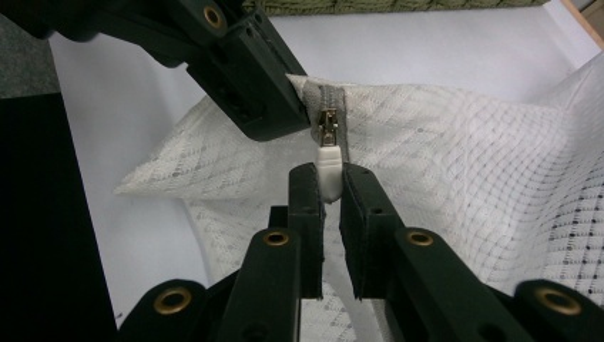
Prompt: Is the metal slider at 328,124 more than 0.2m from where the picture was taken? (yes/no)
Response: No

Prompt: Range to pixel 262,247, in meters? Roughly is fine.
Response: About 0.06m

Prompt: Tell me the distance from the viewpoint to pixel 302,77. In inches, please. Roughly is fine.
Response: About 3in

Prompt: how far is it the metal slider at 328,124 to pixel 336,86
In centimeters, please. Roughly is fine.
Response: About 1cm

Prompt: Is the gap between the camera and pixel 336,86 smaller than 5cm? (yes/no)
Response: No

